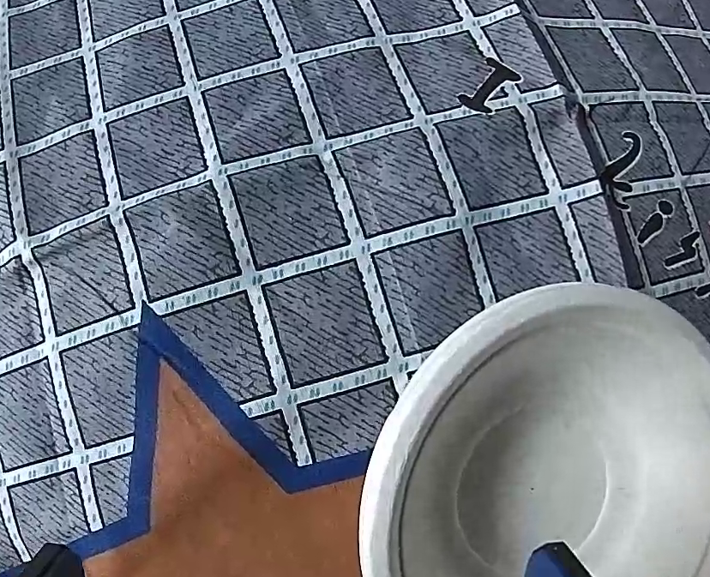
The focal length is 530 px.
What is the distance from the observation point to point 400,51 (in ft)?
0.75

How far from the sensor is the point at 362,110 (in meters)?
0.22

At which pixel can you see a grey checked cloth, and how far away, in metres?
(230, 174), 0.206 metres

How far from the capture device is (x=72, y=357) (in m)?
0.19

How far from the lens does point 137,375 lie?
19.2 centimetres

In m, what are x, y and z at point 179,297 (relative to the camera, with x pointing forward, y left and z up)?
(0.198, 0.068, -0.002)

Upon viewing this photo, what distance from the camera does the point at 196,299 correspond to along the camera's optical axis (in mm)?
199

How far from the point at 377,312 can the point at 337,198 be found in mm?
49

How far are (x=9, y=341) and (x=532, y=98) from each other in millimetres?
254

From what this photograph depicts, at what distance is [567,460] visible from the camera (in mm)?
183

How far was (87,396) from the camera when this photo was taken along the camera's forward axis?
0.19 m

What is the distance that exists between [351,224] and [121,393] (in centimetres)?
11.3

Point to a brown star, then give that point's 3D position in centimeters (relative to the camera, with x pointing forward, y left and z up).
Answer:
(249,575), at (17.9, 4.1, -11.0)

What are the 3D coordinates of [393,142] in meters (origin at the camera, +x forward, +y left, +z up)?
(0.213, -0.016, 0.061)

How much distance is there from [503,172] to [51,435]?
22.0cm

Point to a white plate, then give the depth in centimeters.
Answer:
(557, 489), 18.1 centimeters

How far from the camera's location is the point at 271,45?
0.728ft
